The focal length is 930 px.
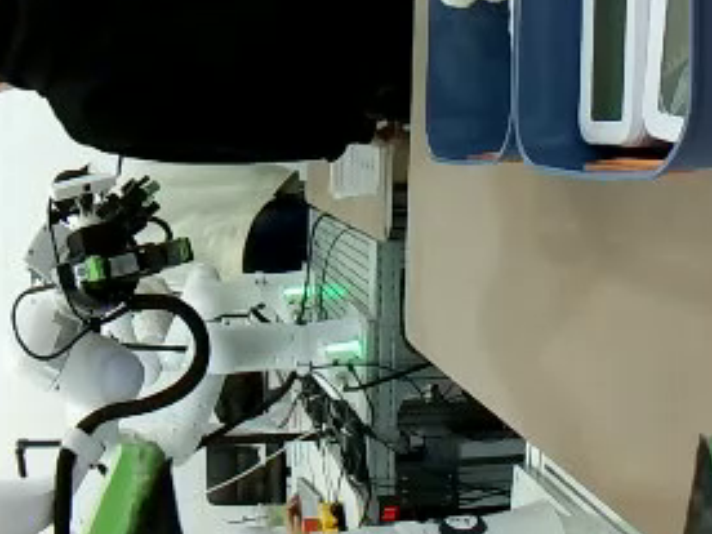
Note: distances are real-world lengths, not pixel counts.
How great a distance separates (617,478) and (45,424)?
4.180 metres

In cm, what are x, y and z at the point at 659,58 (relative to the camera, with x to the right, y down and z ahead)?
(15.4, -10.6, 45.1)

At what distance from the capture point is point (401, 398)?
2251 millimetres

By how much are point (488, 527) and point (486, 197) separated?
39.8 cm

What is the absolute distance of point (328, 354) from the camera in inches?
91.54

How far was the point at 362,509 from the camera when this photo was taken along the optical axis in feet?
7.443

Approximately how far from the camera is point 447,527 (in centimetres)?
102.5

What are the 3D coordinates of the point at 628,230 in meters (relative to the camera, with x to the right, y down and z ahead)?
(0.183, -0.023, 0.611)

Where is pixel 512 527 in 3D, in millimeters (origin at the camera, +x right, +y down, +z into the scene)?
(176, 300, 1032)

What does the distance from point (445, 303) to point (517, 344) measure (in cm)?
22.0

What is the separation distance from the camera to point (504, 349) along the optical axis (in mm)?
842

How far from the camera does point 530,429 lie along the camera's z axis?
2.557ft

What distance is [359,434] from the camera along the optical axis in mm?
2290

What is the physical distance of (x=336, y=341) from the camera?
231.9cm

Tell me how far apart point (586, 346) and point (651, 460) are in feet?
0.388

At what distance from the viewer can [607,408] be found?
635mm
